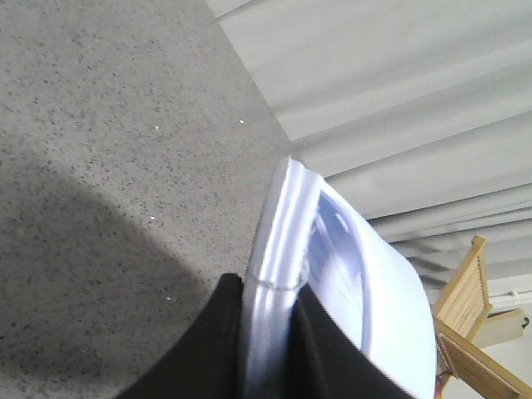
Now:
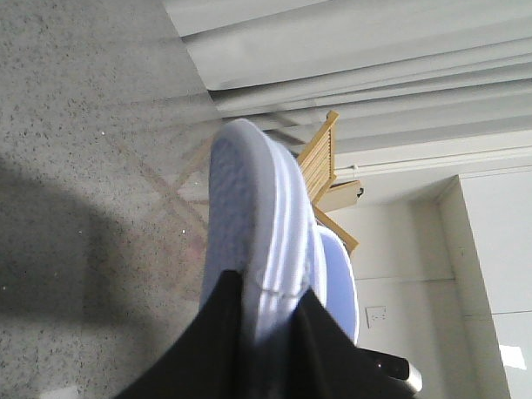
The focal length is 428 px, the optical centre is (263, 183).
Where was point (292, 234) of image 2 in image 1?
moved
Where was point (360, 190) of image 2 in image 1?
[525, 320]
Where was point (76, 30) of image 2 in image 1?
[240, 196]
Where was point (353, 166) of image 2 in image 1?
[511, 293]
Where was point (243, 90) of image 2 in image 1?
[376, 220]
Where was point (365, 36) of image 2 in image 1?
[503, 160]
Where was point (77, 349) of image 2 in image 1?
out of view
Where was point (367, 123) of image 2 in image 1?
[521, 245]
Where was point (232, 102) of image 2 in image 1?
hidden
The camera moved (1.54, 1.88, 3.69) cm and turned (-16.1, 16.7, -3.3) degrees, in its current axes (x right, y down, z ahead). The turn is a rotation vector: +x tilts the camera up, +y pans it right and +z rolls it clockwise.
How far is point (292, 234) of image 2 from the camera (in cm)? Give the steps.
In image 1: it moved, so can't triangulate
Depth by eye ≈ 9.7 cm
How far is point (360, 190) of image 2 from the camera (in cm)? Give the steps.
In image 1: (525, 320)
Lens distortion: small
Without the rotation = (525, 320) rotated by (16.1, -16.7, 3.3) degrees = (364, 196)
Shift in y = 196 - 190 = 6 px, too small to triangulate
Depth by eye ≈ 166.8 cm
